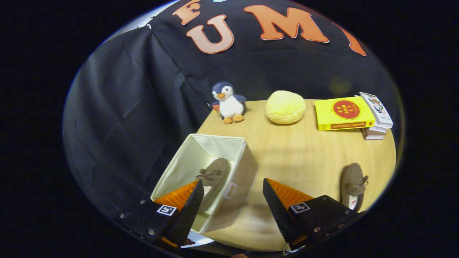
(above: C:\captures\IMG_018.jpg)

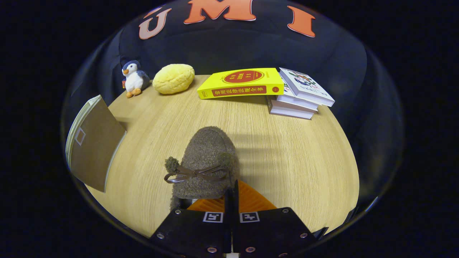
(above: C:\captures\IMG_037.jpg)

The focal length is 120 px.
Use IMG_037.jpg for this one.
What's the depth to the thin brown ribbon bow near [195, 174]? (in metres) 0.121 m
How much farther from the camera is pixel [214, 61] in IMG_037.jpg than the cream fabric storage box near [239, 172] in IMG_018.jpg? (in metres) 0.255 m
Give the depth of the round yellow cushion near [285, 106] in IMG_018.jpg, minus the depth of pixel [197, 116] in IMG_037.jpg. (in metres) 0.074 m
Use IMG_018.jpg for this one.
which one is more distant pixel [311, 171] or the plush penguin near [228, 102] the plush penguin near [228, 102]
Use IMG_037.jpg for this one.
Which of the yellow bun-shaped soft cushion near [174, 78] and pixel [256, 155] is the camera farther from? the yellow bun-shaped soft cushion near [174, 78]
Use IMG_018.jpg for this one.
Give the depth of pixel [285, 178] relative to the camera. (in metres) 0.314 m
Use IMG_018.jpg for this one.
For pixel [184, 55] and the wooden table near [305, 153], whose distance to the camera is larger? pixel [184, 55]
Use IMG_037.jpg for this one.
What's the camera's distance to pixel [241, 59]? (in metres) 0.465 m
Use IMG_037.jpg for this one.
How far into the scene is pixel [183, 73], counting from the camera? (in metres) 0.339 m
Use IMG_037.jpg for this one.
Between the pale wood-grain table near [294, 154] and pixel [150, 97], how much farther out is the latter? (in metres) 0.141 m
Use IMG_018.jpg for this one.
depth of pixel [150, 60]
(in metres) 0.586 m
